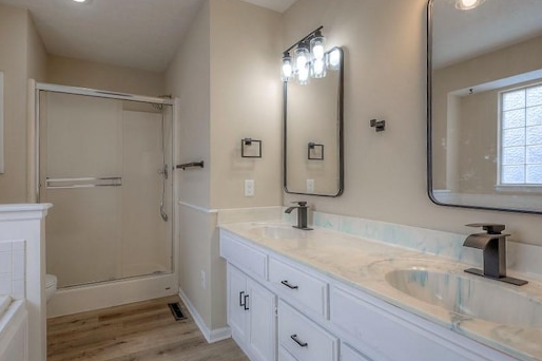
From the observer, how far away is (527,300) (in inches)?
35.9

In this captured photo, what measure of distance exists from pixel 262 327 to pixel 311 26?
6.53 feet

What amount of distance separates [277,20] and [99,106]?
2.14 m

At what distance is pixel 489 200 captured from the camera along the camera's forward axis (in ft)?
3.84

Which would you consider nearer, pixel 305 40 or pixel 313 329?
pixel 313 329

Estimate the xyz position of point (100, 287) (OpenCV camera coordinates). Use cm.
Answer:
(-159, 100, 255)

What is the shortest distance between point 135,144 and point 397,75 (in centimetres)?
285

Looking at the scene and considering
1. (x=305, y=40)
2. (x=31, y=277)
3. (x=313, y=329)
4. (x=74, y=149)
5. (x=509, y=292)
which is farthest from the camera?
(x=74, y=149)

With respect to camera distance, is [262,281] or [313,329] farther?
[262,281]

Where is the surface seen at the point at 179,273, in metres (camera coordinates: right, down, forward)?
(-0.94, 0.95, 2.84)

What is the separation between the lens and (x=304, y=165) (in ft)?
6.97

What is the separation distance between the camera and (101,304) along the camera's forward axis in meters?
2.53

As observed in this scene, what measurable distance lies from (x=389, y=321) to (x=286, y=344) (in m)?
0.71

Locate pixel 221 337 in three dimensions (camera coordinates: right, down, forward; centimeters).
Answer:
(-37, 116, 209)

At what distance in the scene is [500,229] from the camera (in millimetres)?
1043

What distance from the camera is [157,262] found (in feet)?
10.8

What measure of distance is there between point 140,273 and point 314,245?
8.18 ft

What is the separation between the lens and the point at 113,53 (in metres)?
2.96

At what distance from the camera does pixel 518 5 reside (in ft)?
3.67

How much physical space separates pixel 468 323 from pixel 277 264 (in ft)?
2.70

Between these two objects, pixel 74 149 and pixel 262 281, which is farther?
pixel 74 149

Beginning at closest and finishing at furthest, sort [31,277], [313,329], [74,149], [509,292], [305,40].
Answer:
[509,292], [313,329], [31,277], [305,40], [74,149]

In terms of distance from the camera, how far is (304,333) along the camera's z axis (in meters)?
1.26
